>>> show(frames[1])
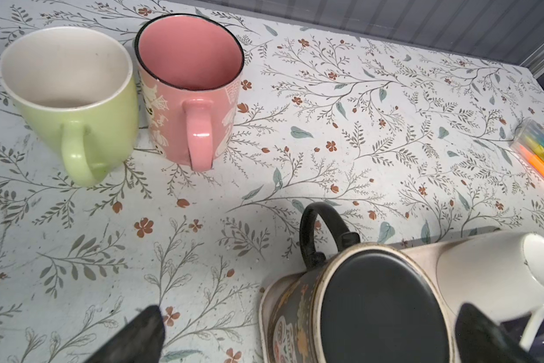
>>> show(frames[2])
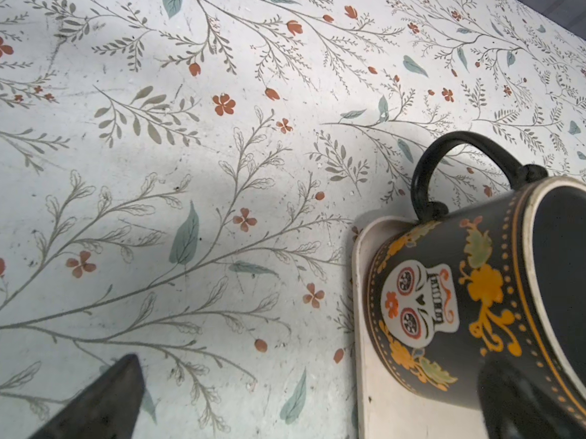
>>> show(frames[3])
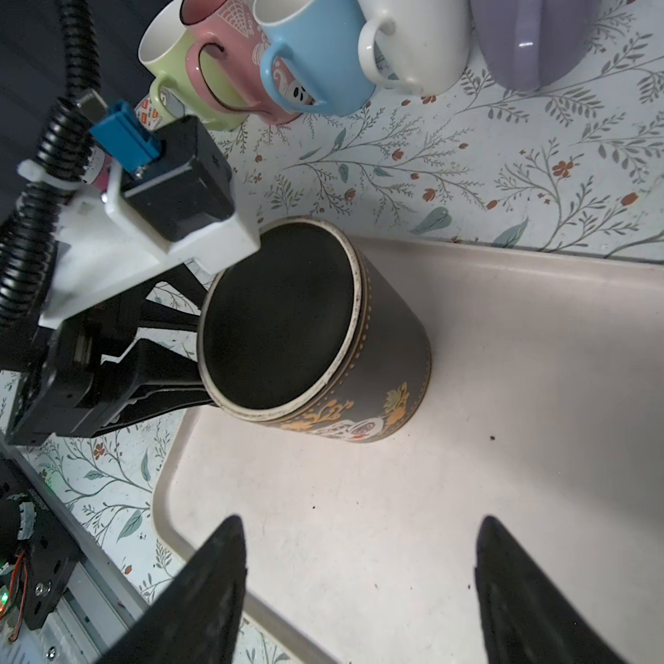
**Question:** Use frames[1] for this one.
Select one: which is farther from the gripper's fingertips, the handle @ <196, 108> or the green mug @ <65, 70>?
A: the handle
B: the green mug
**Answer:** B

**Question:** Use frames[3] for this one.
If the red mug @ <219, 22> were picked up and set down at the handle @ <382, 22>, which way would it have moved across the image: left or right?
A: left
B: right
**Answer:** B

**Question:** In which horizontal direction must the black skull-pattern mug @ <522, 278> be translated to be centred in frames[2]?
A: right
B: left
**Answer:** B

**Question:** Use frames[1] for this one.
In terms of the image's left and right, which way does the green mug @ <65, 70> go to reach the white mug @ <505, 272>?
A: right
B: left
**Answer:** A

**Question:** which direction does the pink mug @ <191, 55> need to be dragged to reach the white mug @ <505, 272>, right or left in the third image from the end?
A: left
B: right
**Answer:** B

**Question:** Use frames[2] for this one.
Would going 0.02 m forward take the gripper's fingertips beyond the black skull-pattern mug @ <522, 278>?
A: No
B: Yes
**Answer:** A

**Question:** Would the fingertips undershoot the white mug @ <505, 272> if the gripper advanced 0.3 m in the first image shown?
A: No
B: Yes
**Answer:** A

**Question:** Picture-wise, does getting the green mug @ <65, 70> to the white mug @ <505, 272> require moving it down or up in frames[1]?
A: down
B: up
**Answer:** A

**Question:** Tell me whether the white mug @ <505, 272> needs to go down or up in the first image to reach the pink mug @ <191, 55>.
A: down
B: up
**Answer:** B

